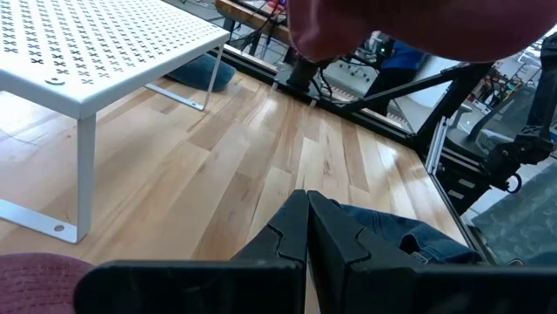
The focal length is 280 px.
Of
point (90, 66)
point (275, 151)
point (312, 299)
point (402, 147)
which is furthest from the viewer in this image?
point (402, 147)

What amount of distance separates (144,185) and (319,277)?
285 millimetres

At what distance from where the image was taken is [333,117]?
72.7 centimetres

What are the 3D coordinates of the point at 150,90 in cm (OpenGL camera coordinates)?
(-22.2, 11.8, -47.9)

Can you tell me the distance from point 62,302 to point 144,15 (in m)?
0.30

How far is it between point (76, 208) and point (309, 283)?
239mm

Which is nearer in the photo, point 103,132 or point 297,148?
point 103,132

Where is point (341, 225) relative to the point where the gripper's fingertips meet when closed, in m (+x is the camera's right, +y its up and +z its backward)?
(0.006, 0.001, 0.034)

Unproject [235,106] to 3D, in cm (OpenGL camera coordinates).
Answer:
(-8.8, 10.3, -55.5)

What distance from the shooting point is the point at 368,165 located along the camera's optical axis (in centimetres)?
58.2

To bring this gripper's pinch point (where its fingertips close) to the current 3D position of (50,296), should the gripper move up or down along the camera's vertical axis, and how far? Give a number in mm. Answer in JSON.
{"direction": "down", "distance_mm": 66}

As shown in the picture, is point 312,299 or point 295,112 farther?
point 295,112

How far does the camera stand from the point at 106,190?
0.956 feet

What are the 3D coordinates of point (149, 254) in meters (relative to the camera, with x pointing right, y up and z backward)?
(-0.121, -0.087, -0.258)

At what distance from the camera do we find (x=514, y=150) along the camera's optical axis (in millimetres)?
697

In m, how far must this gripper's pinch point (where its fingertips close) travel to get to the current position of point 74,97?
0.15

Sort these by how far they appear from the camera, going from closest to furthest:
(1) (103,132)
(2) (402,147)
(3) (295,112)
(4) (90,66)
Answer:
(4) (90,66) < (1) (103,132) < (3) (295,112) < (2) (402,147)

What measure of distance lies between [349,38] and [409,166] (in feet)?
1.61

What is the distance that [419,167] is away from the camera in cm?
68.5

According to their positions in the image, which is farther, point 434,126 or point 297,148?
point 434,126

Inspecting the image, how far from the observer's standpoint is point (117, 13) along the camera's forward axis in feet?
0.99

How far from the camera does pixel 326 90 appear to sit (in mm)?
789

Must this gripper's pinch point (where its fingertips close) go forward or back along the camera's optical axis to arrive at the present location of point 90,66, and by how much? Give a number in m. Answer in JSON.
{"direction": "forward", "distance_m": 0.084}

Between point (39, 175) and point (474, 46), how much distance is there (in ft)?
1.41

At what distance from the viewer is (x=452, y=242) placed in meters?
0.33

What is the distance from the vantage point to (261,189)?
38.9cm
